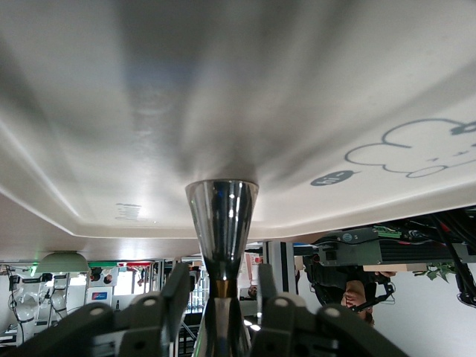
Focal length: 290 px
- What depth would a depth sensor at the camera report for the metal jigger?
- about 0.139 m
